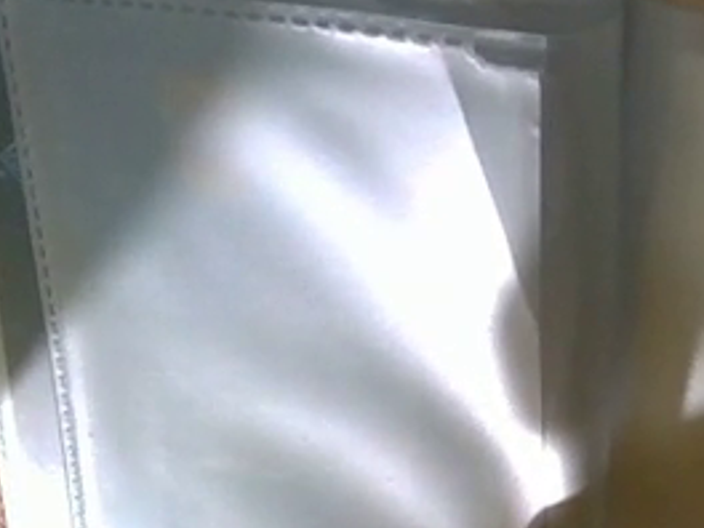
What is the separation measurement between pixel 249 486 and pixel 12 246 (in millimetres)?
37

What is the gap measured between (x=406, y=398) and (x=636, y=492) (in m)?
0.022

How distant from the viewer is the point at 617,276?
0.279 feet

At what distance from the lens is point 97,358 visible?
0.116m

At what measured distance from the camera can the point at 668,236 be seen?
0.082 meters

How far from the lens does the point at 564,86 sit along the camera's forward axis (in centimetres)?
7.7

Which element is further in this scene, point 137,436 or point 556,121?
point 137,436

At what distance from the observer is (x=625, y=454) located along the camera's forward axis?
92 millimetres

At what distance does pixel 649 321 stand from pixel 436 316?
18 millimetres

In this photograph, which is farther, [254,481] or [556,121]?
[254,481]

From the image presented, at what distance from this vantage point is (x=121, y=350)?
11.3 centimetres

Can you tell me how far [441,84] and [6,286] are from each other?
6.1 centimetres

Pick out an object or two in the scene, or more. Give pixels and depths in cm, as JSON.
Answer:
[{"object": "card holder", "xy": [316, 225], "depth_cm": 9.3}]

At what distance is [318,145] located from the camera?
8.9 centimetres

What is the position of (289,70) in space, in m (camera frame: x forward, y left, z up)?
(0.088, 0.005, 0.016)

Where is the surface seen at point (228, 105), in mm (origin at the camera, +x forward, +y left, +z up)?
(92, 11, 14)

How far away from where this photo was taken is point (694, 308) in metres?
0.083

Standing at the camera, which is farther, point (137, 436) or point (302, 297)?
point (137, 436)
